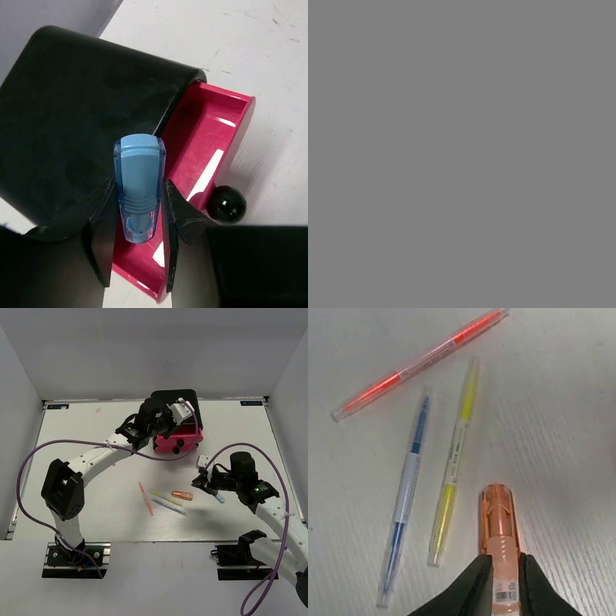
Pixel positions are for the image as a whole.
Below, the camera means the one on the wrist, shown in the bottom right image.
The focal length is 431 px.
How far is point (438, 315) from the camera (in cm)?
32.2
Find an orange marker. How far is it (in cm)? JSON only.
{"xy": [498, 516], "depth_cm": 28.5}
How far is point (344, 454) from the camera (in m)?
0.29
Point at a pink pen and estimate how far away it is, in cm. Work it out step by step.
Position in the image: (419, 363)
Edges: (334, 418), (507, 308)
Span in pixels = sqrt((507 - 334)^2 + (418 - 308)^2) = 205 px
Actual span ≈ 15.2 cm
Distance from the camera = focal length * actual span / span in pixels = 431 * 15.2 / 205 = 32.0 cm
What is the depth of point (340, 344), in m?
0.31
